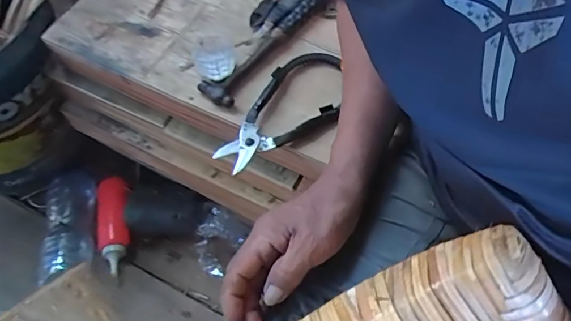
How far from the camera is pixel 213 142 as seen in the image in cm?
61.7

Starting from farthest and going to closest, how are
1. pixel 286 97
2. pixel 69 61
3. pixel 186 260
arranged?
pixel 186 260, pixel 69 61, pixel 286 97

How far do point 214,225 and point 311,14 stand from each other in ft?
1.233

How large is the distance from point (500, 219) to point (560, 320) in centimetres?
6.6

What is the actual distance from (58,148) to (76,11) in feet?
0.858

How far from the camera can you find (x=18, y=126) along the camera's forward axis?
72.0cm

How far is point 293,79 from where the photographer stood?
59.4 centimetres

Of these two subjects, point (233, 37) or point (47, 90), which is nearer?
point (233, 37)

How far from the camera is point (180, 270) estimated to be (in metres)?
0.847

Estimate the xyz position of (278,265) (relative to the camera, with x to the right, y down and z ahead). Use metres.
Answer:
(-0.005, 0.079, 0.340)

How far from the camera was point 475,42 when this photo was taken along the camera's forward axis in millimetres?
220

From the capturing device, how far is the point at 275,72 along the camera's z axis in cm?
57.8

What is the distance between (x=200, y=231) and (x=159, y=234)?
8.0cm

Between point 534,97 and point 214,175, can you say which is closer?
point 534,97

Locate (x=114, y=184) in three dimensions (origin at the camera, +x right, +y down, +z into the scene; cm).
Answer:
(-31.4, 4.3, 84.6)

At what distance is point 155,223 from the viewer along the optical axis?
0.786 m

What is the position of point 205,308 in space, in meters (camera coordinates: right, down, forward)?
(-0.130, 0.243, 0.755)

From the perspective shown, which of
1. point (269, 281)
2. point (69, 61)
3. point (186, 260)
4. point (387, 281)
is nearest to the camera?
point (387, 281)

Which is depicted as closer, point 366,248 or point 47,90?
point 366,248

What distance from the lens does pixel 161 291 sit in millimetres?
767

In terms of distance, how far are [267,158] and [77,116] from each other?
36.5 cm

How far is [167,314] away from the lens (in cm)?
74.2

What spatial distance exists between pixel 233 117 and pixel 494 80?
414 mm
